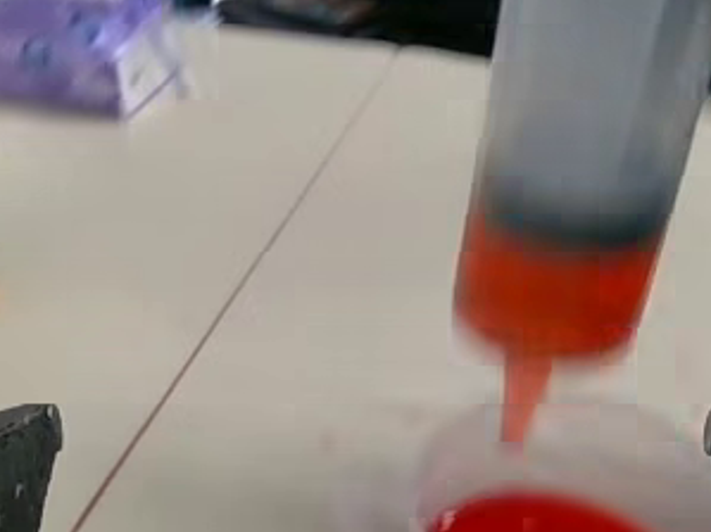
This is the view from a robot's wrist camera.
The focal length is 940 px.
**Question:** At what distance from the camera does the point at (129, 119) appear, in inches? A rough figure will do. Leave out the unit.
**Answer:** 26

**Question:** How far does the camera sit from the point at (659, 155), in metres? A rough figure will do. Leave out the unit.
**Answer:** 0.18

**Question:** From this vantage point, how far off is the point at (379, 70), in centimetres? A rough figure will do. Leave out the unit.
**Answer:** 74

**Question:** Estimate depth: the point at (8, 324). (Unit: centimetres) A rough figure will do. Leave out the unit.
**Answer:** 45

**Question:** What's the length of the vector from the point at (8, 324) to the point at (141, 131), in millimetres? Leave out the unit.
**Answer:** 227

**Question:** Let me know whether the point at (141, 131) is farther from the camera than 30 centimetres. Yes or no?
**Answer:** Yes

